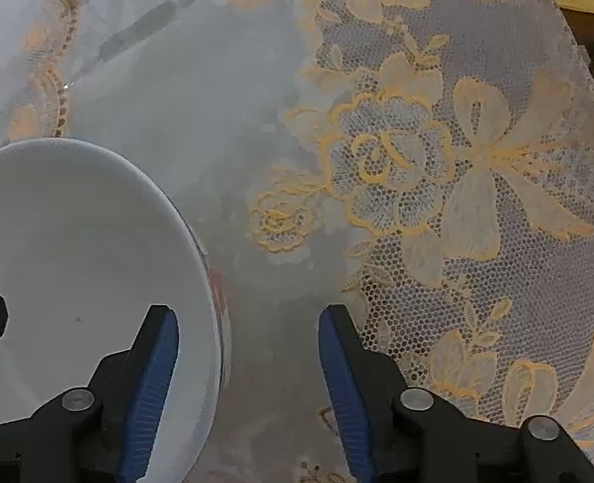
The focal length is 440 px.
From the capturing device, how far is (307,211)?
173 mm

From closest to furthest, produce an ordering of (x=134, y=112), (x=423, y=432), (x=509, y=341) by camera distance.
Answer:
(x=423, y=432)
(x=509, y=341)
(x=134, y=112)

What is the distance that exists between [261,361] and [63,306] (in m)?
0.084

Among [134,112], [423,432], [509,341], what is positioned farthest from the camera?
[134,112]

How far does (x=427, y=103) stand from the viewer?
175 millimetres

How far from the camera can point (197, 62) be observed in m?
0.188

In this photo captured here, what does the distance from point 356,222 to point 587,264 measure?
0.104 meters

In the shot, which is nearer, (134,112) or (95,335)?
(95,335)

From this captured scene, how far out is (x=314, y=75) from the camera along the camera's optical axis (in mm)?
182

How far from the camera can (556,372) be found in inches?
6.00

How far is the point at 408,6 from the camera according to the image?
0.604 feet

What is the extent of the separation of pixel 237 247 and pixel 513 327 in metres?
0.116

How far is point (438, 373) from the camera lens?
0.518ft

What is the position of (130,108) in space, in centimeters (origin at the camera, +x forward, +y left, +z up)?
(18.7, 7.7, 6.2)

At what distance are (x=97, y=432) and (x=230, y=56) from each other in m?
0.169

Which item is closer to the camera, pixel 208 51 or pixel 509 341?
pixel 509 341

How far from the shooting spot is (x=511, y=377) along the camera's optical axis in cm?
15.5

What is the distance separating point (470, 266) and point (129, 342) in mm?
138

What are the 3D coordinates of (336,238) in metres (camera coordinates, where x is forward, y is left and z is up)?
(0.170, -0.015, 0.001)

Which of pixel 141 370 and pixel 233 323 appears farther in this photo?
pixel 233 323

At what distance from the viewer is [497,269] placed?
16.2cm

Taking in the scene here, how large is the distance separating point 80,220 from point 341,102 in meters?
0.115

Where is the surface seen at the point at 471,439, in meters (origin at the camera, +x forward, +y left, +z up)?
(0.071, -0.033, -0.037)
